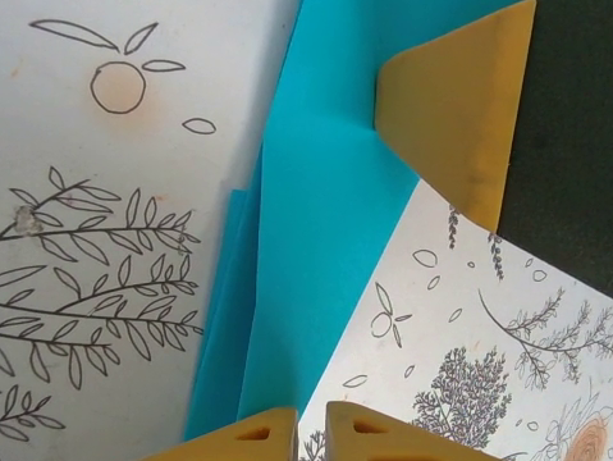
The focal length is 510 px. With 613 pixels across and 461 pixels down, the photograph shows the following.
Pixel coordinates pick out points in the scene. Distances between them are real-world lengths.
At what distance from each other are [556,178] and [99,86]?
7.1cm

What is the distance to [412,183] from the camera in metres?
0.120

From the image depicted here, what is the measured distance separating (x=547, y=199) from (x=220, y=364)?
6.5 centimetres

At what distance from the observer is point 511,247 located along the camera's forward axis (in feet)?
0.502

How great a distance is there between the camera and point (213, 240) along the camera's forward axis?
3.65 inches

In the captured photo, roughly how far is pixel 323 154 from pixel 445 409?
90 millimetres

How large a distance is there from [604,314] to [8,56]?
21.9 centimetres

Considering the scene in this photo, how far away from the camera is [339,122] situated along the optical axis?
0.337 ft

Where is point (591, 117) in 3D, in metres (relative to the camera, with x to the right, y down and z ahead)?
(0.041, -0.016, 0.072)

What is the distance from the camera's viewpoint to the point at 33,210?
74 millimetres

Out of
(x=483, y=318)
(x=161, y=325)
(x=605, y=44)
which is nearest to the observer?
(x=605, y=44)

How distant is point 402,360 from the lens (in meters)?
0.131

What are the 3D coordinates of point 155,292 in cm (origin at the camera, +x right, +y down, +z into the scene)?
(-2.6, 1.1, 8.8)

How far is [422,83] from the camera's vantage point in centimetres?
9.2

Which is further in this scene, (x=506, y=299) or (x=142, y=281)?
(x=506, y=299)

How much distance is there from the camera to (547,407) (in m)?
0.187

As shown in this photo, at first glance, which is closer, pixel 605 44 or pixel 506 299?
pixel 605 44

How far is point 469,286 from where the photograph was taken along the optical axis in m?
0.143

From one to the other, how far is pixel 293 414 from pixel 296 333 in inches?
0.82

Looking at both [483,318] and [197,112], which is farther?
[483,318]

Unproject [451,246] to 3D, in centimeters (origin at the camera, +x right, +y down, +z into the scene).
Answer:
(3.9, 0.4, 13.5)

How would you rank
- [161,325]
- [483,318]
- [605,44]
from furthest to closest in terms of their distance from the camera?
[483,318] > [161,325] > [605,44]

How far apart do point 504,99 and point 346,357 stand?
68 millimetres
